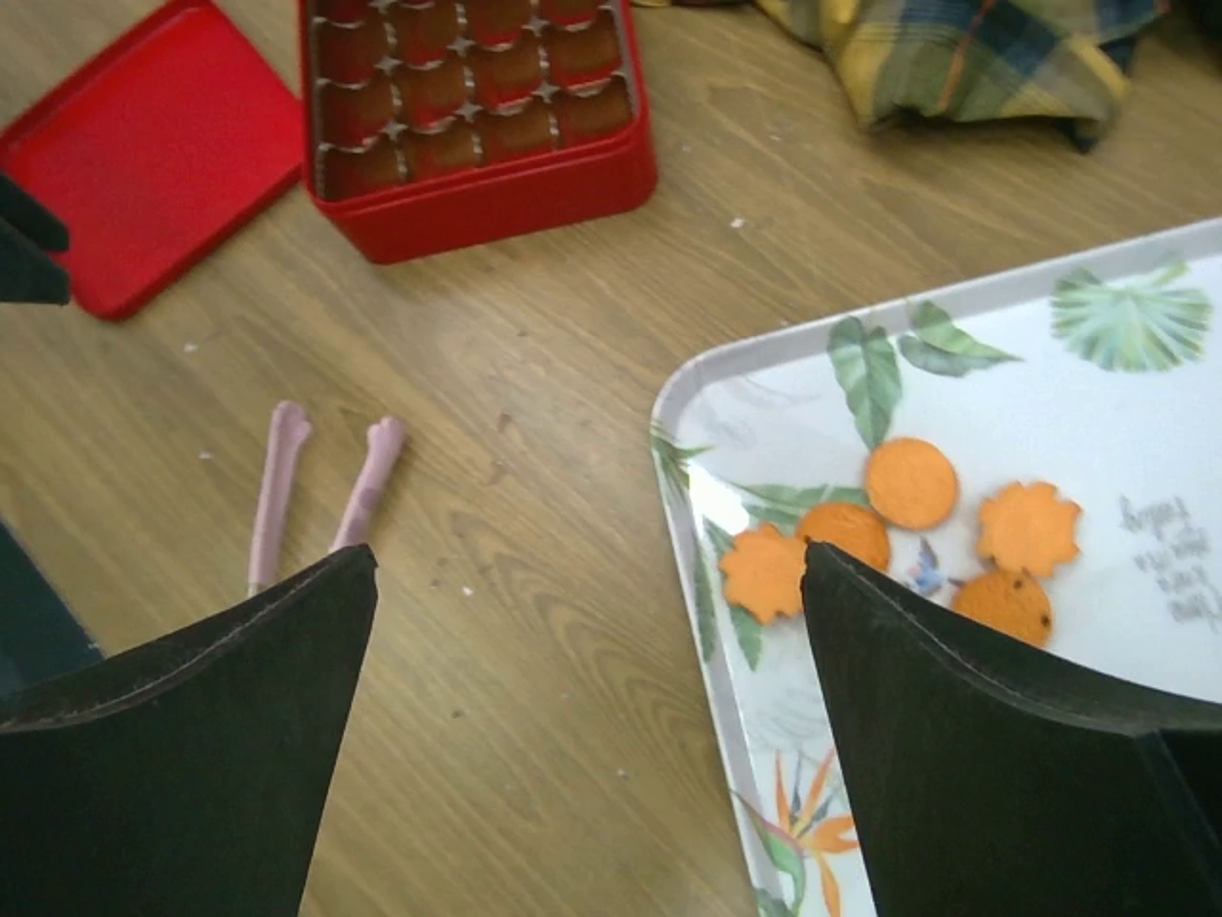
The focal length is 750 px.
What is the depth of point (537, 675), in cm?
36.5
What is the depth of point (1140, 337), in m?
0.353
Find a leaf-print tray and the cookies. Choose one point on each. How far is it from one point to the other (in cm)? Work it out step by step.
Leaf-print tray: at (1146, 440), depth: about 34.0 cm
Cookies: at (909, 484), depth: about 34.6 cm
Gap in the image plane: about 10.9 cm
Depth gap = 34.6 - 34.0 = 0.6 cm
Distance = sqrt(gap in the image plane^2 + depth gap^2) = sqrt(10.9^2 + 0.6^2) = 10.9 cm
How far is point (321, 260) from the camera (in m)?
0.448
